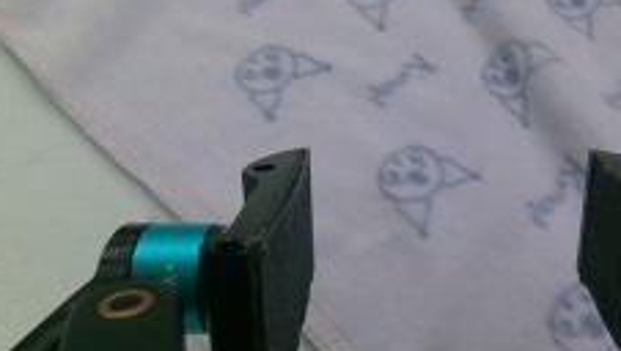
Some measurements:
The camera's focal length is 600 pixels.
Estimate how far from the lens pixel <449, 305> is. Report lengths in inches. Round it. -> 6
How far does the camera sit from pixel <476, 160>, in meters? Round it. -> 0.17
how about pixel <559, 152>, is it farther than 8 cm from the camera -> yes
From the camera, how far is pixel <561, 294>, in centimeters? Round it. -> 15
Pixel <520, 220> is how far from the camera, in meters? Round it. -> 0.16
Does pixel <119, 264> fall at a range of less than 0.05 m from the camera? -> no
